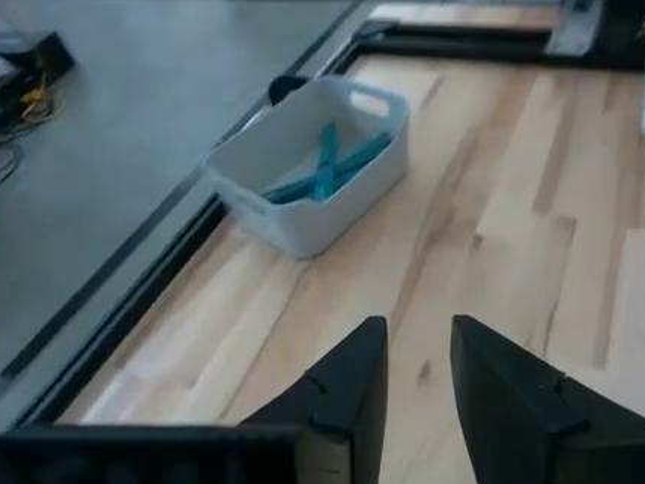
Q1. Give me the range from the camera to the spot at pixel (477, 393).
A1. 0.083 m

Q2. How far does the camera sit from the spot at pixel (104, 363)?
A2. 0.465 m

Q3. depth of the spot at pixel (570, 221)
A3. 0.454 m

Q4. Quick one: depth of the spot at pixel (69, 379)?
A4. 0.445 m

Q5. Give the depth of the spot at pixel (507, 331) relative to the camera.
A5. 0.392 m

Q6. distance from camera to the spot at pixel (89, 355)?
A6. 0.459 m

